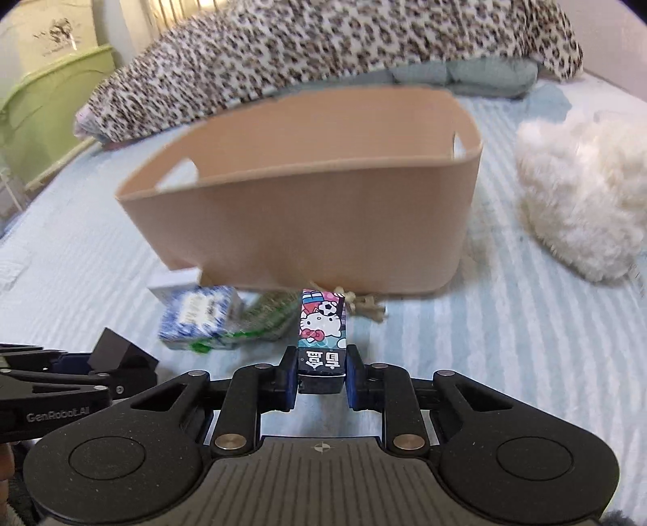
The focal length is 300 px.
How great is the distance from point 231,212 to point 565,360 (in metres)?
0.256

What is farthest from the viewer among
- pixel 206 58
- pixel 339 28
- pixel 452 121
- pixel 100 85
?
pixel 100 85

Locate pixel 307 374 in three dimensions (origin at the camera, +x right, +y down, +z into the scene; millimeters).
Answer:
(-6, 36, 118)

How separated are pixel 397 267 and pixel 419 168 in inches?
3.04

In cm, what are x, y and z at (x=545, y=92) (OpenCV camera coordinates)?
(50.5, -43.2, 43.2)

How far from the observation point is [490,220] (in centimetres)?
26.2

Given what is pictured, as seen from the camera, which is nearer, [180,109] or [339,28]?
[339,28]

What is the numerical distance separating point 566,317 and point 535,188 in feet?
0.348

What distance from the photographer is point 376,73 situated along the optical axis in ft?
1.874

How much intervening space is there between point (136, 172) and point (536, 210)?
0.366 metres

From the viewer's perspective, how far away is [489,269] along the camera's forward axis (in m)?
0.227

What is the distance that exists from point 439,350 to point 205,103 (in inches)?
30.61

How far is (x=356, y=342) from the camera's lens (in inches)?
8.26

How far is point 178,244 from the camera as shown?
0.229 metres

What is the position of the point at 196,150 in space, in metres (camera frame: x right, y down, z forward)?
(-0.149, -0.161, 0.316)

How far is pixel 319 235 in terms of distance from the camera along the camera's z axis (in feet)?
0.616

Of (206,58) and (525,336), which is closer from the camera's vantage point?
(525,336)

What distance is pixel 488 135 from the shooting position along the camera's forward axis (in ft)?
1.312

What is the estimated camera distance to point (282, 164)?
1.173ft

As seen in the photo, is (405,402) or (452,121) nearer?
(405,402)

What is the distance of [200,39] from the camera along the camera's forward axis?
0.543m

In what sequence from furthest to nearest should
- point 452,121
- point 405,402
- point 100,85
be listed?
point 100,85
point 452,121
point 405,402

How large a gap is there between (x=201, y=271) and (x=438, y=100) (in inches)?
10.77
